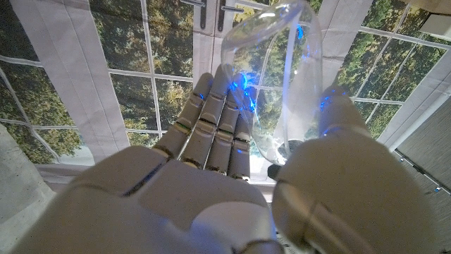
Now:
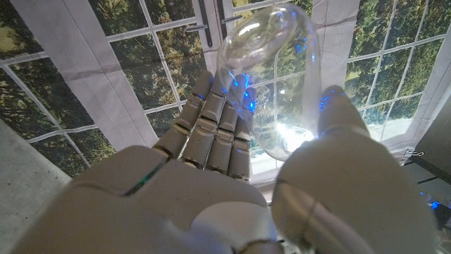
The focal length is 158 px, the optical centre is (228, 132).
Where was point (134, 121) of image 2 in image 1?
[93, 75]
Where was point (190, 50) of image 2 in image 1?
[179, 23]
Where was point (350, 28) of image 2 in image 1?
[336, 67]
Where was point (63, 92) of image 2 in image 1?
out of view
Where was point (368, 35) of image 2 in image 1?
[348, 79]
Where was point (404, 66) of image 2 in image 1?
[366, 117]
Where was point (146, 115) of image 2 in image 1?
[111, 75]
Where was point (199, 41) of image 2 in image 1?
[192, 18]
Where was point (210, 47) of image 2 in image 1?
[202, 29]
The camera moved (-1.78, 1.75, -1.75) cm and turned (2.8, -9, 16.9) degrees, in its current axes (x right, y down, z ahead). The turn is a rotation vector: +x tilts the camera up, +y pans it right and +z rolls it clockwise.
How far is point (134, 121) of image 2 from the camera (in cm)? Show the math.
Same point in image 1: (93, 75)
Lens distortion: small, but non-square pixels can throw off triangulation
Depth ≈ 52.7 cm
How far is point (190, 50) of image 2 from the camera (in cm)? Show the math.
Same point in image 1: (179, 23)
Lens distortion: small, but non-square pixels can throw off triangulation
Depth ≈ 45.0 cm
